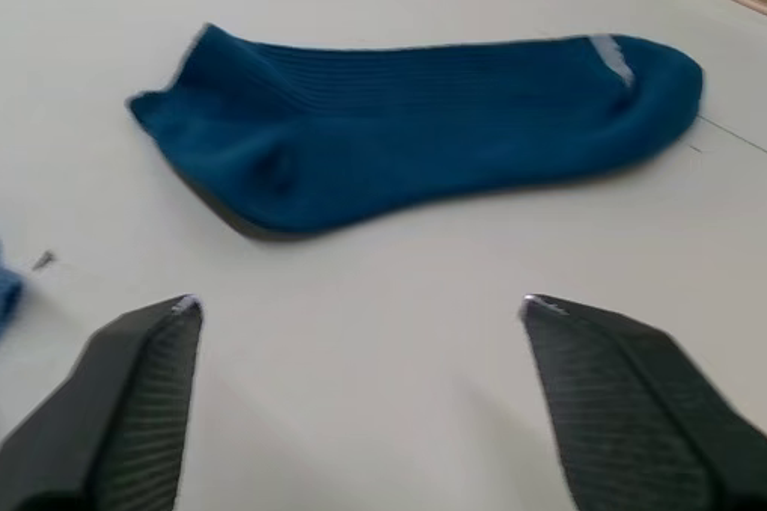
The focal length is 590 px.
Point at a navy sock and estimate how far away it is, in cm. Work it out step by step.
Pixel: (407, 121)
Edges: (143, 130), (672, 142)
Apparent size = sqrt((672 - 143)^2 + (142 - 130)^2) = 529 px
Real size ≈ 18.8 cm
Depth = focal length * real size / apparent size = 590 * 18.8 / 529 = 21.0 cm
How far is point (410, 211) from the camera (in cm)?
18.3
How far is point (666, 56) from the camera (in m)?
0.233
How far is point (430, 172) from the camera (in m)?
0.190
